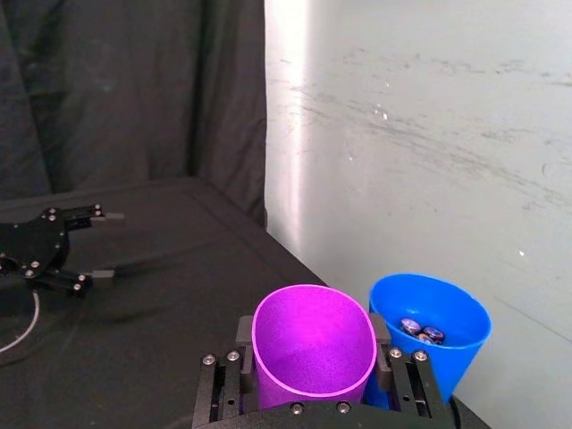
Along the viewing direction, how far away is the spot at pixel (16, 360)? Roughly 35 cm
Is it the case that the spot at pixel (352, 329) is closer to the camera than the spot at pixel (354, 35)? Yes or no? Yes
Say the depth of the spot at pixel (476, 141). Roughly 55 cm
Is the spot at pixel (166, 350) more remote from the camera than the spot at pixel (72, 79)? Yes or no? No
